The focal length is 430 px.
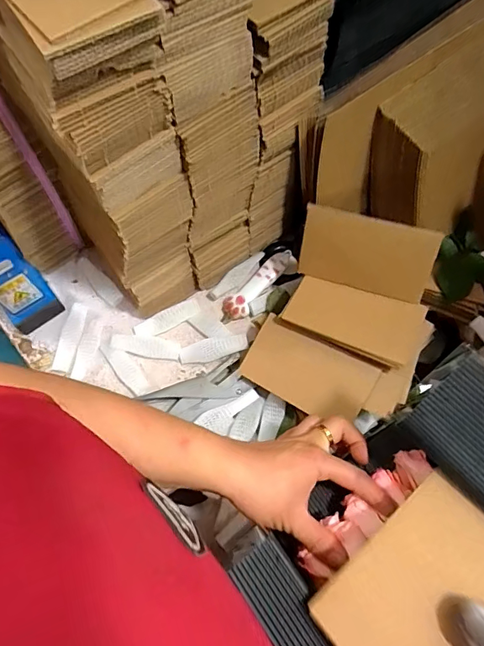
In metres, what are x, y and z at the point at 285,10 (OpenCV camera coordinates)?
(0.034, -0.247, 0.341)

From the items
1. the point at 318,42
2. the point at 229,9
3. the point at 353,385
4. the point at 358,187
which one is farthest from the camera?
the point at 358,187

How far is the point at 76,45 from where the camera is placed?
25.0cm

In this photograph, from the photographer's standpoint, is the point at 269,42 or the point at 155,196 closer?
the point at 269,42

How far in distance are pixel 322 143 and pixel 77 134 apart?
25.2cm

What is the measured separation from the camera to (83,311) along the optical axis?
0.546 m

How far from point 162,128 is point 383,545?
0.344 m

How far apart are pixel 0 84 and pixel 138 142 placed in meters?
0.146

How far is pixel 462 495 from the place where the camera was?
1.013ft

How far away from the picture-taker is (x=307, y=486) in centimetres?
33.1

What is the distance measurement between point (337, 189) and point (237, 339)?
0.220 m

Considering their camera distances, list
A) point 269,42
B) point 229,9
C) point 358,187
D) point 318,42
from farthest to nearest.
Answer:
point 358,187 > point 318,42 > point 269,42 > point 229,9

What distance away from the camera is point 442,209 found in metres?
0.508

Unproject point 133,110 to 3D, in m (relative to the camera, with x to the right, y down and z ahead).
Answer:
(-0.079, -0.154, 0.312)

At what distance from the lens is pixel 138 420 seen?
0.322 m

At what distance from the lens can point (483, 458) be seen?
0.292 m

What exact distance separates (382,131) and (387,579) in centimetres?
41.3

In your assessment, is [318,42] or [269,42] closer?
[269,42]

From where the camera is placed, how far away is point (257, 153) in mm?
432

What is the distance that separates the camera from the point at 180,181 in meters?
0.395

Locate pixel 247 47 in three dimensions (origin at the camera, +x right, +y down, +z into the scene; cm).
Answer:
(0.5, -21.5, 33.7)

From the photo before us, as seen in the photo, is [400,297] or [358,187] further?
[358,187]

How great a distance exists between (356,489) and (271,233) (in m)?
0.349
